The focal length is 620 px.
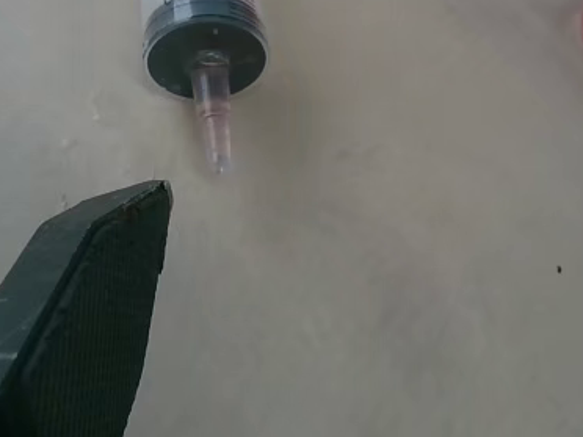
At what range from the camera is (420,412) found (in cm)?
14.1

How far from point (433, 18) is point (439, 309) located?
4.17 inches

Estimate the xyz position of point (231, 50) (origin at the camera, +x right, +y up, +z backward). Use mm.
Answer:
(-16, 46, -168)

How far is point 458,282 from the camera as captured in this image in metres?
0.157

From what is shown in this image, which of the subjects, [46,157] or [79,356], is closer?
[79,356]

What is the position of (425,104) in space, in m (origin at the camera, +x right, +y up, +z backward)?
(0.041, 0.035, -0.186)

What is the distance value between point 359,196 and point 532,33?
9.8 cm

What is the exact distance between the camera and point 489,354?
0.486ft

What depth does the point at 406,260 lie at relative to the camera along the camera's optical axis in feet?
0.523

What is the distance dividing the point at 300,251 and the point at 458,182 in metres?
0.051

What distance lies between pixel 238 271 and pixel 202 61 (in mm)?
59

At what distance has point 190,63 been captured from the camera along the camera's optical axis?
0.558 feet

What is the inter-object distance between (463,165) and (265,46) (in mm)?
66

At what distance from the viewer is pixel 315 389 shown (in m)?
0.141

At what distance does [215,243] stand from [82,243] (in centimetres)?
8.5

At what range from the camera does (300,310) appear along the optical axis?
0.150 metres

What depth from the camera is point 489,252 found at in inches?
6.36

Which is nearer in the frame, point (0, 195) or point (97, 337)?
point (97, 337)

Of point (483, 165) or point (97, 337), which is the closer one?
point (97, 337)

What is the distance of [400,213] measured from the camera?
16.6cm

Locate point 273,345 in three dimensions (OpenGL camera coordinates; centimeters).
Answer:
(-0.4, -2.9, -14.5)
